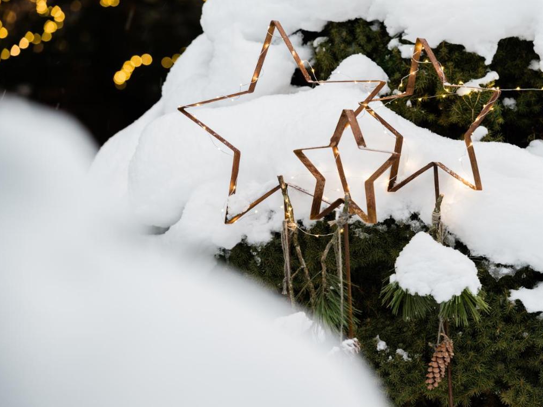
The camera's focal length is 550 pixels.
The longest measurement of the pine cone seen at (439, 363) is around 3.9 inches.
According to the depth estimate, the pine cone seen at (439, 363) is 40.1 inches from the camera.
